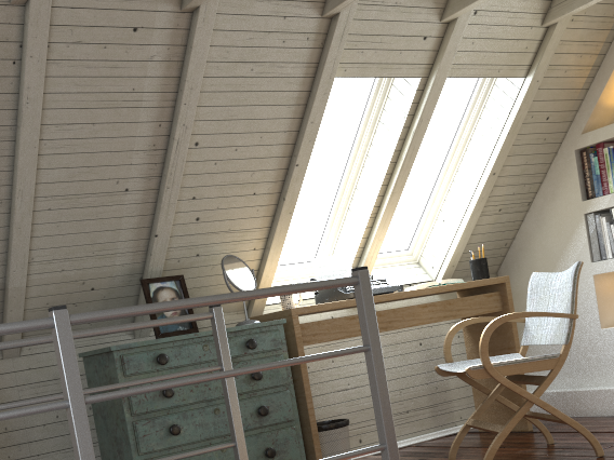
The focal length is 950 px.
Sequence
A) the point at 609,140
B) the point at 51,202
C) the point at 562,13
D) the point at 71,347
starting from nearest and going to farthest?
the point at 71,347 → the point at 51,202 → the point at 562,13 → the point at 609,140

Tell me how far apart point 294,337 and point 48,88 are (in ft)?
4.78

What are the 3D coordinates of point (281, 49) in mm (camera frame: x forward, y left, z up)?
(3842, 98, 685)

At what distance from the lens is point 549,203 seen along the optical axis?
5220 mm

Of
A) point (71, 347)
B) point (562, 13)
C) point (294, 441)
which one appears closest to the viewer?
point (71, 347)

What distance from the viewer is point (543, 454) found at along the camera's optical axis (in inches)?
158

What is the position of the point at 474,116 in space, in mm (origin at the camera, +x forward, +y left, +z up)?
(4925, -836, 559)

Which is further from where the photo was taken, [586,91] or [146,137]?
[586,91]

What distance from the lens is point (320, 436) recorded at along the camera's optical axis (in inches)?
167

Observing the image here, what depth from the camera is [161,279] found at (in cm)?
403

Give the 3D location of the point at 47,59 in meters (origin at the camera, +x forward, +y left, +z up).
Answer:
(3.37, 0.88, 0.57)

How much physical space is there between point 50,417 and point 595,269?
284 centimetres

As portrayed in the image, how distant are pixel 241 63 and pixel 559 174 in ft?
6.96

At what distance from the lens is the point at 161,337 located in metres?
3.92

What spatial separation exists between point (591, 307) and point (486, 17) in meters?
1.65

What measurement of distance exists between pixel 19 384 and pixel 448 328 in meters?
2.40

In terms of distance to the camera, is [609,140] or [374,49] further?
[609,140]

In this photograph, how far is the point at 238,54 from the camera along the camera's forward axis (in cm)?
375

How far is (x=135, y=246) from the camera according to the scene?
13.3ft

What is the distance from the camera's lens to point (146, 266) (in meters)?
4.12

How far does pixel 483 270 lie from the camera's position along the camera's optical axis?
16.0ft

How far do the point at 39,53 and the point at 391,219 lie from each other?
2009mm

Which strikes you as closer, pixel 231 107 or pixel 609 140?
pixel 231 107
